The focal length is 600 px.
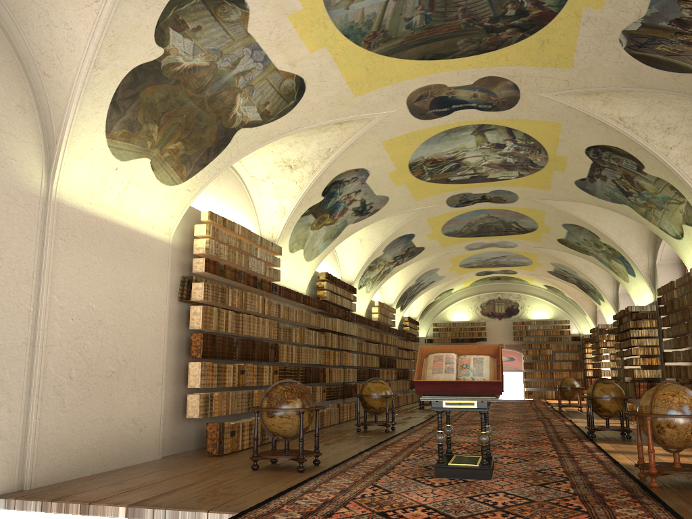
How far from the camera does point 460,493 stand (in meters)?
7.63

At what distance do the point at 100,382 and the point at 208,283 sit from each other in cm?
305

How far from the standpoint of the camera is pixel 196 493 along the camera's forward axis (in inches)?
305

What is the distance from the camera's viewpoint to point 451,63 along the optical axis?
11686 millimetres

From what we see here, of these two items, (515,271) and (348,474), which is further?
(515,271)

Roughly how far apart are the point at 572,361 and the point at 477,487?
31833mm

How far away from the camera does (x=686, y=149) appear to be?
12876mm

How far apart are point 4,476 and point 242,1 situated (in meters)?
7.33

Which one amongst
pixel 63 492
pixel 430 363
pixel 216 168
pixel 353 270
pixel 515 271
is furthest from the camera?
pixel 515 271

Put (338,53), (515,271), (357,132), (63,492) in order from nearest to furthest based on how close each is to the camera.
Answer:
(63,492)
(338,53)
(357,132)
(515,271)

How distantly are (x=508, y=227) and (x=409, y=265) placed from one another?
20.5 ft

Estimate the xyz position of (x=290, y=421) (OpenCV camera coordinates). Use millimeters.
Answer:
(-885, 2407, 9625)

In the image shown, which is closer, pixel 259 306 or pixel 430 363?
pixel 430 363

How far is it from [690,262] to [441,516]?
1284 cm

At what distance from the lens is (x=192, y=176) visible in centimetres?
1154

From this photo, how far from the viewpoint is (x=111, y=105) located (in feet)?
29.5

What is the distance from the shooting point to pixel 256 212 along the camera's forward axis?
15.9 metres

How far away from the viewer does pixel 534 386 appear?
36837 millimetres

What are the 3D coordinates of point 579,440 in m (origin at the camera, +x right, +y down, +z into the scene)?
(5.35, 3.87, 13.73)

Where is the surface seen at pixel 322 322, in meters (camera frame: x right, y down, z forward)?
(-0.75, 1.61, 18.79)

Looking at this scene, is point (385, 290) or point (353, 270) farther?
point (385, 290)

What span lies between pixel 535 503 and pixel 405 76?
8379mm

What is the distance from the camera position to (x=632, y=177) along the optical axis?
589 inches
